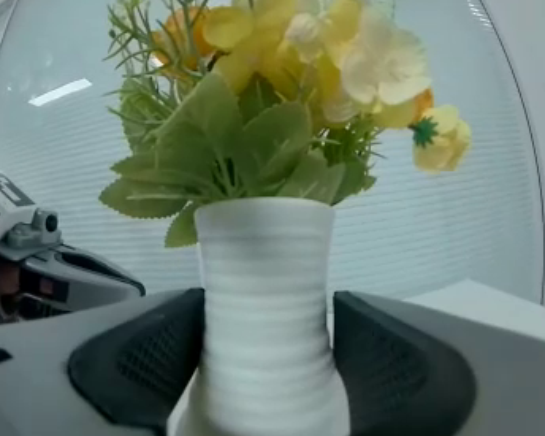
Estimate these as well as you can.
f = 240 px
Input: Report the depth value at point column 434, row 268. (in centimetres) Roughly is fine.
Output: Maybe 61cm.
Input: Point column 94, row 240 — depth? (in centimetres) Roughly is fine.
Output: Looks like 61cm.
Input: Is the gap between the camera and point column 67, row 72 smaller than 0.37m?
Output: No
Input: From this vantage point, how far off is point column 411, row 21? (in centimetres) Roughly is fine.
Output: The camera is 58cm from point column 411, row 21.
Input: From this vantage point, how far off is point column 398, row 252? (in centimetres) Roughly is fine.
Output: That's 61cm.
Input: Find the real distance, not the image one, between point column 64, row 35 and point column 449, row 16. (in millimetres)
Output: They're about 1510mm apart.
